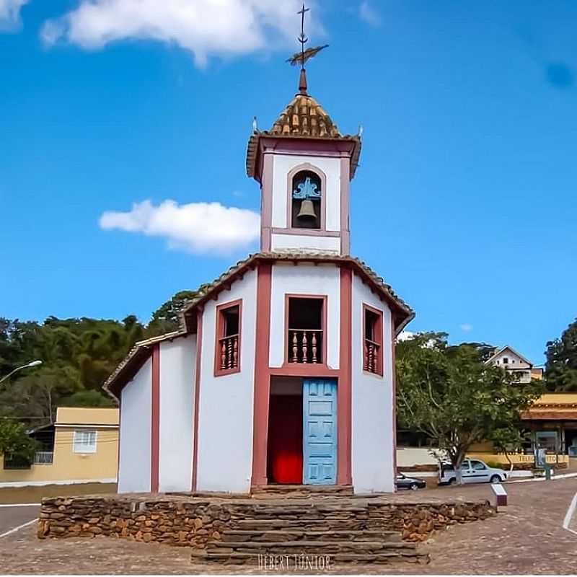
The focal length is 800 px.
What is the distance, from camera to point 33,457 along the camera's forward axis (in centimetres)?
3769

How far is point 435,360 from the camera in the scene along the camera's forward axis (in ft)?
104

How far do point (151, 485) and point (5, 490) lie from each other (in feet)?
69.6

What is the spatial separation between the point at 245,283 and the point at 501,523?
22.7 feet

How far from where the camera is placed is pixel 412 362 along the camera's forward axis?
32219 mm

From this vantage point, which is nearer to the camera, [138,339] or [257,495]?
[257,495]

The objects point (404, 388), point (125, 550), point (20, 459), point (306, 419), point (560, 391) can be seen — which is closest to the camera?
point (125, 550)

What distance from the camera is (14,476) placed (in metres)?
37.3

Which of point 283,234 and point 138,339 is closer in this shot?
point 283,234

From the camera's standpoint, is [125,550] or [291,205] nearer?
[125,550]

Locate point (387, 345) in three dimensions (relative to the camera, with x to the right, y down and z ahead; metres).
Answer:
(2.21, 1.28, 17.81)

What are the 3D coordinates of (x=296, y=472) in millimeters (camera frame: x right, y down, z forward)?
(169, 4124, 17859)

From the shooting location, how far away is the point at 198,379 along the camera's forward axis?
17156 millimetres

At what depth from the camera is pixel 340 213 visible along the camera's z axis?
1770 cm

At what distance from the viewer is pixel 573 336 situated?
7575 cm

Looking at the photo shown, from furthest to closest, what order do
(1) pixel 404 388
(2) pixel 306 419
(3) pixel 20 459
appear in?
1. (3) pixel 20 459
2. (1) pixel 404 388
3. (2) pixel 306 419

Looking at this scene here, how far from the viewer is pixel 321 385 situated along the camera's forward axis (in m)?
16.3

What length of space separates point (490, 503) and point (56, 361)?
42041 mm

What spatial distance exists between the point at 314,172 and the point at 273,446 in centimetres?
627

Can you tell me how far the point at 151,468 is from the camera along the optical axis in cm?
1786

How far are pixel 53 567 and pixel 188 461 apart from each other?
20.3 ft

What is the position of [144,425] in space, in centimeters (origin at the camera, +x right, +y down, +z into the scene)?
(-336, 321, 1862)

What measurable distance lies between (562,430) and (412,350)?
1617 cm
